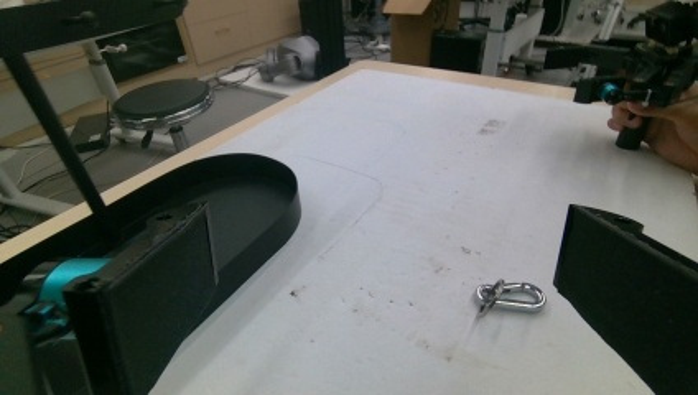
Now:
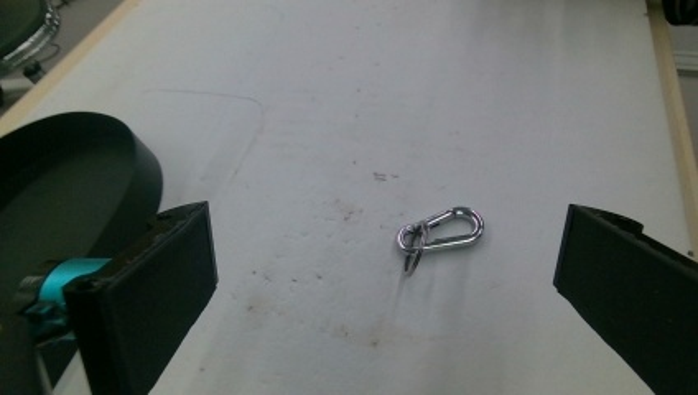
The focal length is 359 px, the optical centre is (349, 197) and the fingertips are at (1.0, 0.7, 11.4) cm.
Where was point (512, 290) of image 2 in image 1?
[565, 352]
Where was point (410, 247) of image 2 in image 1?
[486, 299]
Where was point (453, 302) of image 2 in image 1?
[515, 347]
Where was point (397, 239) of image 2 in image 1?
[476, 291]
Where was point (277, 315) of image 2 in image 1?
[375, 320]
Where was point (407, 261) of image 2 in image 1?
[481, 309]
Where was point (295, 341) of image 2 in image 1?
[386, 341]
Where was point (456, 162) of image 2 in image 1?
[528, 254]
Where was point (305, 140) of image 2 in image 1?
[411, 214]
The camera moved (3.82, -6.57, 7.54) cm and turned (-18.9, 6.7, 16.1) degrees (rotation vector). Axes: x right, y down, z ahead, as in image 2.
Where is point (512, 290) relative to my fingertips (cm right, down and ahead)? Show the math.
Same point in image 1: (565, 352)
Lens distortion: small
Corrected for the turn = (565, 352) rotated by (18.9, -6.7, -16.1) degrees = (516, 170)
Shift in y = 170 - 290 = -120 px
Pixels from centre = 170 - 197 = -27 px
Depth = (focal length * move down - pixels from centre * move ahead) / shift = (359 * (-6.57) - (-27) * 7.54) / (-120) = (-2358.63 - (-203.58)) / (-120) = -2155.05 / (-120) = 18.0 cm
Right of the camera = (x - centre x) * depth / focal length = (512 - 349) * 18.0 / 359 = 8.2 cm
Down from the camera = (y - centre y) * depth / focal length = (290 - 197) * 18.0 / 359 = 4.7 cm
Offset = (right, down, depth) - fingertips = (8.2, 4.7, 18.0) - (1.0, 0.7, 11.4) = (7.2, 4.0, 6.6) cm
Between the fingers? no
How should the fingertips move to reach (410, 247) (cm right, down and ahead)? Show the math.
Same point in image 1: (486, 299)
Lens distortion: small
Corrected for the turn = (486, 299) rotated by (18.9, -6.7, -16.1) degrees = (443, 144)
Shift in y = 144 - 247 = -103 px
Pixels from centre = 144 - 197 = -53 px
Depth = (focal length * move down - pixels from centre * move ahead) / shift = (359 * (-6.57) - (-53) * 7.54) / (-103) = (-2358.63 - (-399.62)) / (-103) = -1959.01 / (-103) = 19.0 cm
Right of the camera = (x - centre x) * depth / focal length = (410 - 349) * 19.0 / 359 = 3.2 cm
Down from the camera = (y - centre y) * depth / focal length = (247 - 197) * 19.0 / 359 = 2.6 cm
Offset = (right, down, depth) - fingertips = (3.2, 2.6, 19.0) - (1.0, 0.7, 11.4) = (2.2, 1.9, 7.6) cm
Between the fingers? no
